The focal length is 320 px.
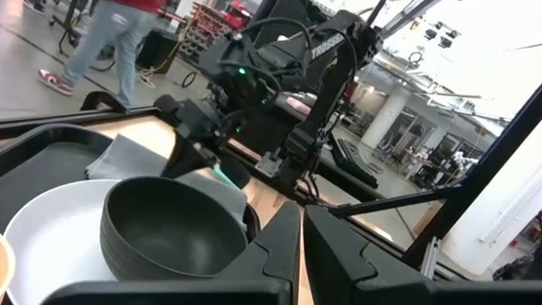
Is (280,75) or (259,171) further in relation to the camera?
(259,171)

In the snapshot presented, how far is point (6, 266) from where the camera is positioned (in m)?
0.190

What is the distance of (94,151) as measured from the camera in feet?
1.640

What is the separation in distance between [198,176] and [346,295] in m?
0.477

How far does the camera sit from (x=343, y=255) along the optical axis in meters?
0.067

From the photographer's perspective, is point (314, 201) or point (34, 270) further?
point (314, 201)

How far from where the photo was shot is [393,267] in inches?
2.43

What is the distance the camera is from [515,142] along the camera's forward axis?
64.4 centimetres

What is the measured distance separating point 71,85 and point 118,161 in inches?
101.95

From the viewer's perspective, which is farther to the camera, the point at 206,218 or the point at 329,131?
the point at 329,131

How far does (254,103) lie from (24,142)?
0.304 m

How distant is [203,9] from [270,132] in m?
3.402

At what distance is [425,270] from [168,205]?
0.556 m

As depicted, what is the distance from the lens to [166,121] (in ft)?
2.533

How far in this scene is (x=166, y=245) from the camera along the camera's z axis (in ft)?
1.197

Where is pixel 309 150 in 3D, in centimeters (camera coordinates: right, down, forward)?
(9.1, -0.4, 73.5)

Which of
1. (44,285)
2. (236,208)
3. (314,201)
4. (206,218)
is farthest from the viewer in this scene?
(314,201)

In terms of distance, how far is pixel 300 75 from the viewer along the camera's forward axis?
49.6cm

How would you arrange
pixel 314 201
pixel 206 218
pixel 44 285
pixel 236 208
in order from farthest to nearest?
pixel 314 201 > pixel 236 208 > pixel 206 218 > pixel 44 285

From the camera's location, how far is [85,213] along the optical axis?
35.2cm

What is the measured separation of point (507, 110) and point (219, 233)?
4162 mm

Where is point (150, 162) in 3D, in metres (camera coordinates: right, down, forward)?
(-0.190, 0.015, 0.497)

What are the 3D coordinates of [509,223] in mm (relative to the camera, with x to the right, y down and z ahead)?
(2438, 725, 3148)
